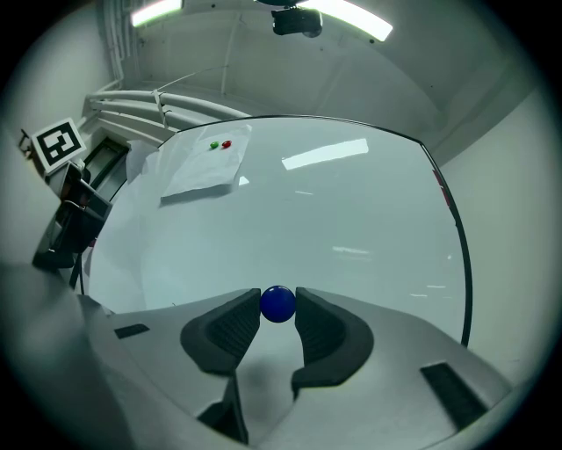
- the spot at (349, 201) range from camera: 18.1cm.
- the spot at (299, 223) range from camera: 17.0cm.
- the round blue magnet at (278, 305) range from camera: 9.5cm.
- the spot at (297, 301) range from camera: 9.5cm.
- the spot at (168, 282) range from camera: 14.5cm.
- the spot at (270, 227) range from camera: 17.3cm.
